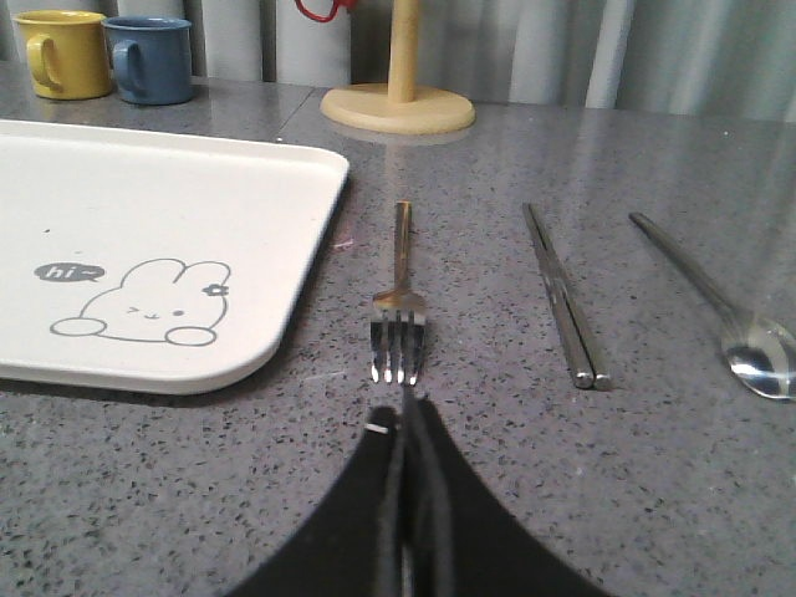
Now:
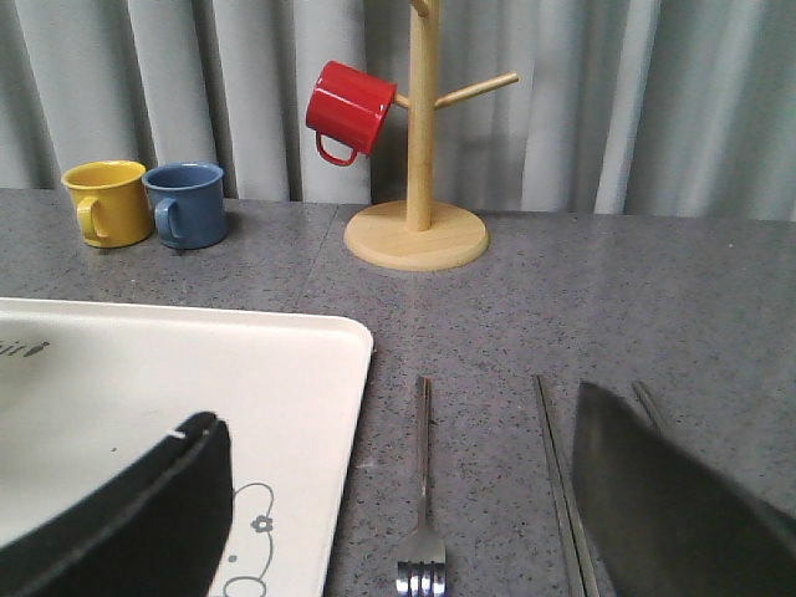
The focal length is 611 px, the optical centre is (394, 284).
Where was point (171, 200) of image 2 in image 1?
[131, 42]
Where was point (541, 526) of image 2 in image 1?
[533, 307]
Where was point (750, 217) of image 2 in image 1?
[746, 116]
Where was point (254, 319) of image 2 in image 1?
[217, 147]
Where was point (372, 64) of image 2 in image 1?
out of view
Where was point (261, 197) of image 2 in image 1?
[232, 76]
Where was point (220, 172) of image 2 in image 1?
[188, 25]
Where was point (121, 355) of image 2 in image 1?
[64, 166]
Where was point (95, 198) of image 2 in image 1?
[46, 35]
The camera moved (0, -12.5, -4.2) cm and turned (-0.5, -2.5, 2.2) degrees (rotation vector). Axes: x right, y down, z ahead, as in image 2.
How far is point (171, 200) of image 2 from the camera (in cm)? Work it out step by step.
Match in image 1: (131, 42)
Lens distortion: small
With the camera's turn undone = (131, 42) rotated by (0.5, 2.5, -2.2) degrees = (152, 50)
Disparity in y = 50 − 200 = -150 px
Pixels from centre = 50 − 284 = -234 px
Depth = (focal length × move down − pixels from centre × move ahead) / disparity = (611 × (-12.5) − (-234) × (-4.2)) / (-150) = (-7637.5 − 982.8) / (-150) = -8620.3 / (-150) = 57.5 cm
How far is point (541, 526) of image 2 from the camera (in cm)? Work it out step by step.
Match in image 1: (533, 307)
Lens distortion: small
With the camera's turn undone = (533, 307) rotated by (0.5, 2.5, -2.2) degrees = (562, 296)
Disparity in y = 296 − 526 = -230 px
Pixels from centre = 296 − 284 = 12 px
Depth = (focal length × move down − pixels from centre × move ahead) / disparity = (611 × (-12.5) − 12 × (-4.2)) / (-230) = (-7637.5 − (-50.4)) / (-230) = -7587.1 / (-230) = 33.0 cm
